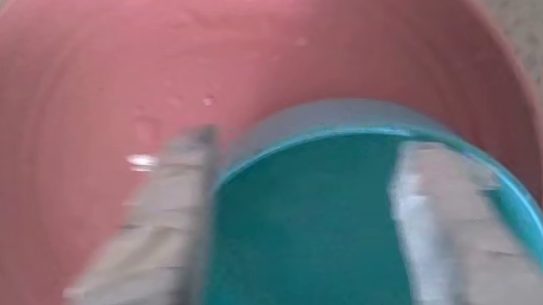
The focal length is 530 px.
Prompt: What's the additional depth of the bowl located at (303,262) compared with the point at (98,57)? Give it in centimetres.
Response: Approximately 2.6 cm

Prompt: Calculate the distance from the plate located at (140,36) to the point at (327,157). Give it in centimetres.
Response: Approximately 7.5 cm

Prompt: depth of the point at (1,213)
Give it in centimetres.
Response: Approximately 18.0 cm

Prompt: Find the depth of the plate located at (140,36). Give it in centimetres.
Response: Approximately 17.1 cm

Prompt: How far does the point at (1,213) sit from the bowl located at (303,262)? Give it in centimetres.
Response: Approximately 10.9 cm

